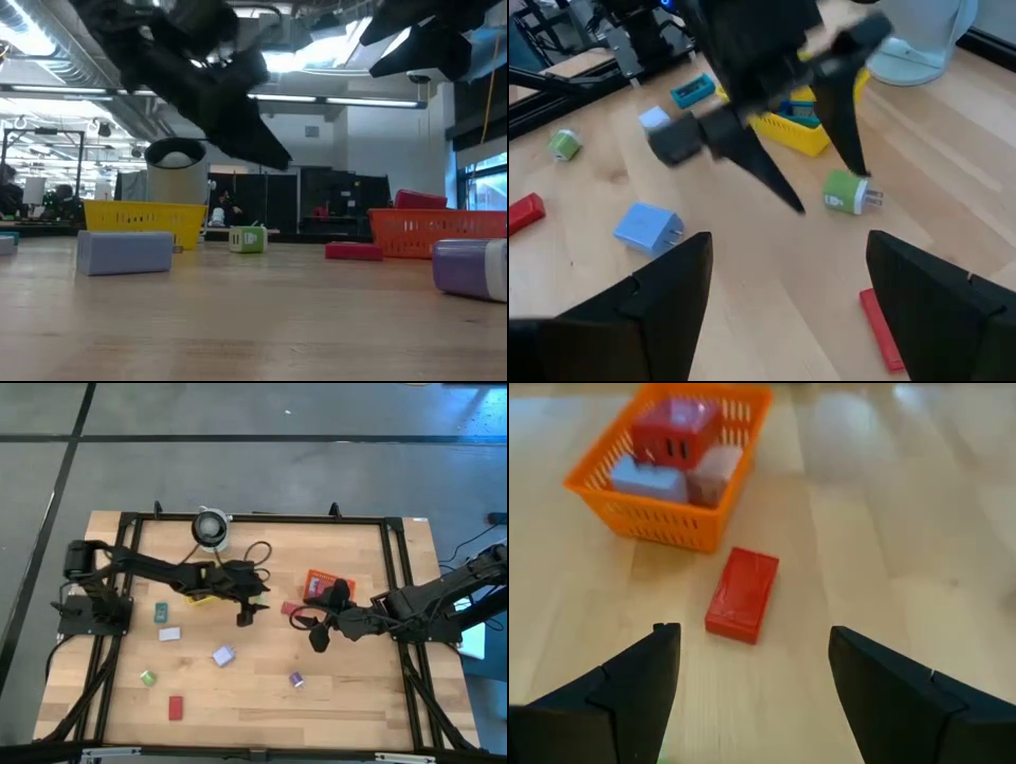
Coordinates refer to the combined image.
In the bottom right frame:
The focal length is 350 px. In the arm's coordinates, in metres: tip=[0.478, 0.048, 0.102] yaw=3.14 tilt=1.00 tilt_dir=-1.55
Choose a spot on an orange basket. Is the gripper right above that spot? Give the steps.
Orange basket: pixel (657, 510)
Spot straight below the gripper: (747, 728)
Offset right in the picture ≈ -0.054 m
Offset up in the picture ≈ 0.123 m
Picture right, in the arm's axes = (cos(yaw), sin(yaw)) = (cos(3.14), sin(3.14)) = (-1.000, 0.002)
Picture up, in the arm's axes = (-sin(yaw), cos(yaw)) = (-0.002, -1.000)
Move = offset right * picture right + offset up * picture up = -0.054 * (-1.000, 0.002) + 0.123 * (-0.002, -1.000) = (0.054, -0.123) m
New position = tip + move = (0.478, 0.048) + (0.054, -0.123) = (0.532, -0.075) m
Distance to move = sqrt(0.054^2 + (-0.123)^2) = 0.134 m
Lined up (within 0.02 m)? 0.134 >= 0.02, so no
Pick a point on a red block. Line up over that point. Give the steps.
Red block: pixel (741, 593)
Spot straight below the gripper: (747, 728)
Offset right in the picture ≈ 0.000 m
Offset up in the picture ≈ 0.080 m
Picture right, in the arm's axes = (cos(yaw), sin(yaw)) = (cos(3.14), sin(3.14)) = (-1.000, 0.002)
Picture up, in the arm's axes = (-sin(yaw), cos(yaw)) = (-0.002, -1.000)
Move = offset right * picture right + offset up * picture up = 0.000 * (-1.000, 0.002) + 0.080 * (-0.002, -1.000) = (0.000, -0.080) m
New position = tip + move = (0.478, 0.048) + (0.000, -0.080) = (0.478, -0.032) m
Distance to move = sqrt(0.000^2 + (-0.080)^2) = 0.080 m
Already lined up (within 0.02 m)? 0.080 >= 0.02, so no
